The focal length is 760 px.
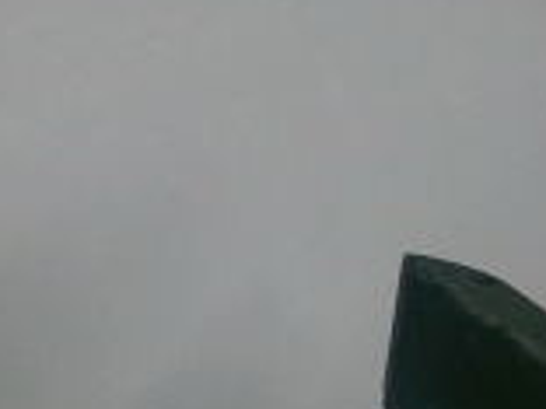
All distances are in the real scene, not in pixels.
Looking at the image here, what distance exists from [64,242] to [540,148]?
0.151m

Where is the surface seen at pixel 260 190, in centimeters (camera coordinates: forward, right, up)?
(22.0, -0.4, 0.4)

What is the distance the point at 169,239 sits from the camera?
0.661 feet

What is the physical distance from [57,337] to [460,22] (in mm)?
190

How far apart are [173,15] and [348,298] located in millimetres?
118

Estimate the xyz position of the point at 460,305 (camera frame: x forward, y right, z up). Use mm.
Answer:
(92, 20, -12)

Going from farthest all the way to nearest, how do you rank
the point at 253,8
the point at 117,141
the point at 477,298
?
the point at 253,8 → the point at 117,141 → the point at 477,298

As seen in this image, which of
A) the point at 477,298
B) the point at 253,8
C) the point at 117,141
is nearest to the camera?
the point at 477,298

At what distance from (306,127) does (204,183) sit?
41mm

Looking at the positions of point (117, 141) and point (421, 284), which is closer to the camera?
point (421, 284)

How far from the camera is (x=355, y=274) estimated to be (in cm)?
20.9

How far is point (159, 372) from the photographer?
0.578 feet

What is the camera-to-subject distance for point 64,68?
0.765ft

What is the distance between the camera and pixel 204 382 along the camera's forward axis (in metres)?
0.177

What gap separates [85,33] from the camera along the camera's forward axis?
0.808 feet

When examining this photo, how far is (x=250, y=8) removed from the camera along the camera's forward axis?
0.894 feet

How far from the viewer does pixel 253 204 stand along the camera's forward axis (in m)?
0.216

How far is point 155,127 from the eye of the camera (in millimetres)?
226

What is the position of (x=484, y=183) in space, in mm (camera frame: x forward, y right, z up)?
(243, 60, 6)

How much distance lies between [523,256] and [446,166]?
0.035m

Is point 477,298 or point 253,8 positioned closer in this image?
point 477,298

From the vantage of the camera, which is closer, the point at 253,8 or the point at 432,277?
the point at 432,277

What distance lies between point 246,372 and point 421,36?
0.151 m
